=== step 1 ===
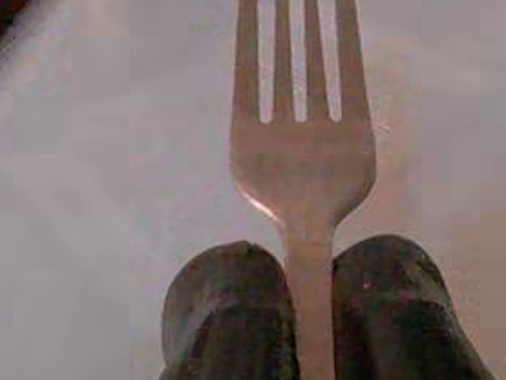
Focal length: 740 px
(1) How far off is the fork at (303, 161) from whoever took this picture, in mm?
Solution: 119mm
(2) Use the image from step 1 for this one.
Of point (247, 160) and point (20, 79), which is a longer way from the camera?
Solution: Point (20, 79)
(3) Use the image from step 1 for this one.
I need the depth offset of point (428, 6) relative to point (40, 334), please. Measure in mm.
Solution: 83mm
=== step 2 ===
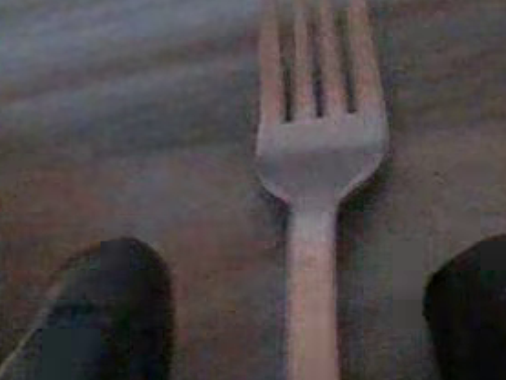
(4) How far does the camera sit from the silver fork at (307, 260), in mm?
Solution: 107mm
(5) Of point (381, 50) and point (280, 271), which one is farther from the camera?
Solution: Point (381, 50)
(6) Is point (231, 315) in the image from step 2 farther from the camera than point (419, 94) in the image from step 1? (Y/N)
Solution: N
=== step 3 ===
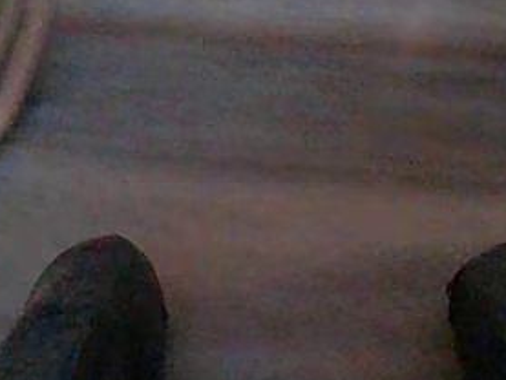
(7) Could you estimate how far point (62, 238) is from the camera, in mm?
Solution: 113mm
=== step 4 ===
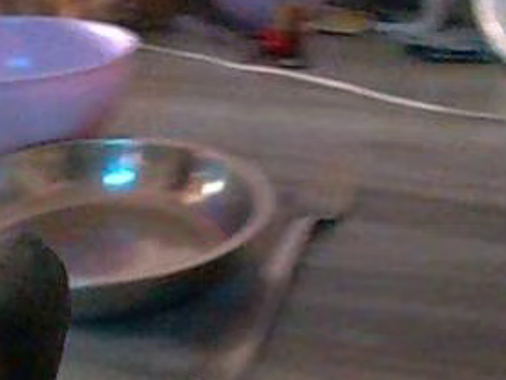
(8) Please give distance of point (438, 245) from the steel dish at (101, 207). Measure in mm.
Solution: 145mm
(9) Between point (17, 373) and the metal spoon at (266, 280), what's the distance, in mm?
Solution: 204mm
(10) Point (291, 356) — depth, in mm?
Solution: 239mm
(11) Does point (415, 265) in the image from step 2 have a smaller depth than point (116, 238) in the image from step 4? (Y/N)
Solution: Y
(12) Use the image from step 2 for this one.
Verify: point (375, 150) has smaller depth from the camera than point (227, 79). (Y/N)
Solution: Y
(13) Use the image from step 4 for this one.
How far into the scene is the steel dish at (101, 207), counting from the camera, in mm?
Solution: 321mm
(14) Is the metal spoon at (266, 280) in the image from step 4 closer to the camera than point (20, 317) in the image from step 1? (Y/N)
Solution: N
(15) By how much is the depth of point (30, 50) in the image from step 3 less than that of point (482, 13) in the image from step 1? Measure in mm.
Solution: 70mm
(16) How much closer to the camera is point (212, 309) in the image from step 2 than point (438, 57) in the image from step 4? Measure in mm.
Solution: 480mm
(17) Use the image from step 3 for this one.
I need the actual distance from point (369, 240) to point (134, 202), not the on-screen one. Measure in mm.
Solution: 38mm
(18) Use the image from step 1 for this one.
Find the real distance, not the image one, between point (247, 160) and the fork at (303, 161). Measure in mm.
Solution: 9mm
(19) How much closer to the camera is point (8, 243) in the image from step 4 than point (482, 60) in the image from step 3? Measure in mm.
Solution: 54mm
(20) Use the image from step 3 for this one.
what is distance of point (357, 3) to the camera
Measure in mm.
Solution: 159mm
